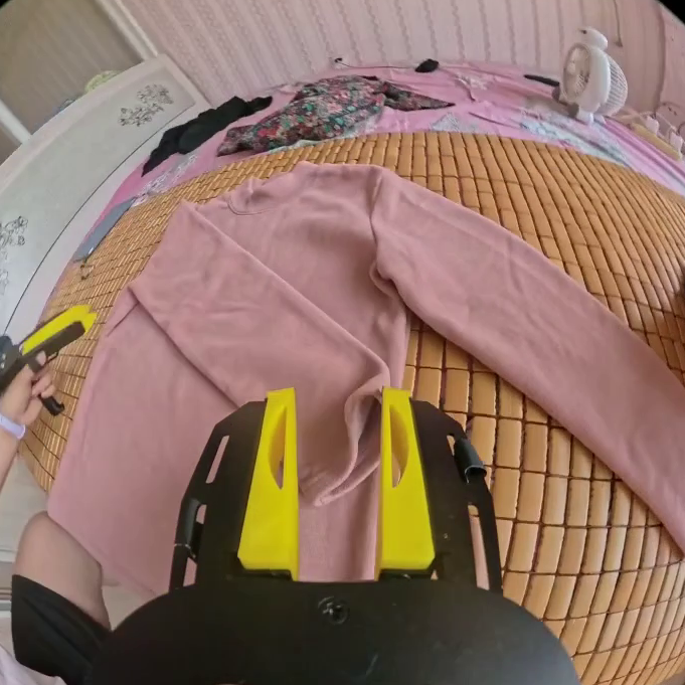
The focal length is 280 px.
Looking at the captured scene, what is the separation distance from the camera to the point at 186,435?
31.2cm

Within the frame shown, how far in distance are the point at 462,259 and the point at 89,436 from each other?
0.675m

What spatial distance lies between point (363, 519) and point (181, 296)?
44.3 cm

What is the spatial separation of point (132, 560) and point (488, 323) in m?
0.558

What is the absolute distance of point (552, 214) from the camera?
14.61 inches

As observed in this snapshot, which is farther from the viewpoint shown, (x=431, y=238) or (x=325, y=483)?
(x=431, y=238)

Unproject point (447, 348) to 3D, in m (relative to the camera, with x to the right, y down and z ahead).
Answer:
(0.115, 0.004, 0.301)

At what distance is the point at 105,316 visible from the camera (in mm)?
546

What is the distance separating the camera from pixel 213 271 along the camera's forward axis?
0.447 m

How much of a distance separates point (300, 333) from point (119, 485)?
36.2 cm

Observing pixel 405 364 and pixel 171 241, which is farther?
pixel 171 241

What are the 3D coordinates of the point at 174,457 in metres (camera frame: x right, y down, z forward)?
(-0.217, 0.140, 0.301)

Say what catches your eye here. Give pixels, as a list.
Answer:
- floral garment [314,109]
- small white fan [593,73]
- black garment [198,124]

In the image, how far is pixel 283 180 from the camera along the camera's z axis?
0.508m

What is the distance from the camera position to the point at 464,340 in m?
0.285

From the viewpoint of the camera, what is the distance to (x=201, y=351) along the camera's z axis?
1.201ft

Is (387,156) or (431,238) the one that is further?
(387,156)

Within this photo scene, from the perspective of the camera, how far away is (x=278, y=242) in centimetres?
46.0
